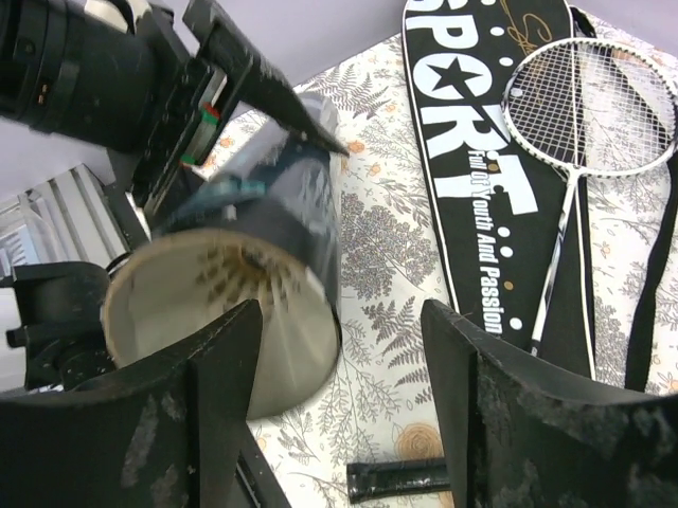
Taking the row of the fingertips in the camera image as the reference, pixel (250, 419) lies below it.
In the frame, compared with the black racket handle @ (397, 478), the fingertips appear higher.
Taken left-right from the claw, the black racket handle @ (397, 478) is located 4 cm to the right.
